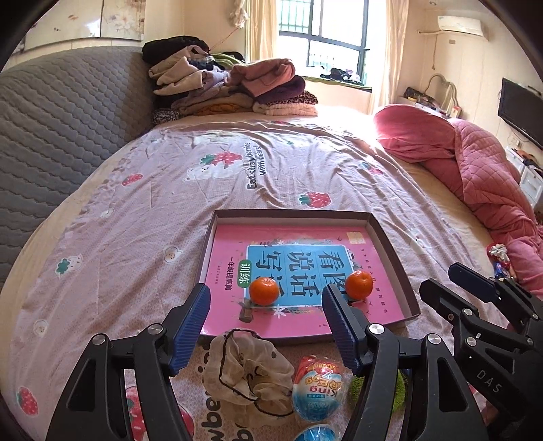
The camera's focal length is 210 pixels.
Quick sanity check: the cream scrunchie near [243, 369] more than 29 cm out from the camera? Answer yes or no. no
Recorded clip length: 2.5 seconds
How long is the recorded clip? The recorded clip is 2.5 seconds long.
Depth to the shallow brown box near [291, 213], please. 38 cm
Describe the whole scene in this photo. A bed with a pale, fruit-patterned sheet holds a shallow brown-rimmed tray with a pink and blue inside and orange balls in it. A cream scrunchie and some shiny, colourful egg-shaped items lie near the black gripper in the foreground. Behind them are a grey headboard, a pile of folded blankets, a pink quilt and a bright window.
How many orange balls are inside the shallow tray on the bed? There are two orange balls in the tray.
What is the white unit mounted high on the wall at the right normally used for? It is an air conditioner, normally used to cool the air in a room.
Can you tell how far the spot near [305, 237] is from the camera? 37 cm
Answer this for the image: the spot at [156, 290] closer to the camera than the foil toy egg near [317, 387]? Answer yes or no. no
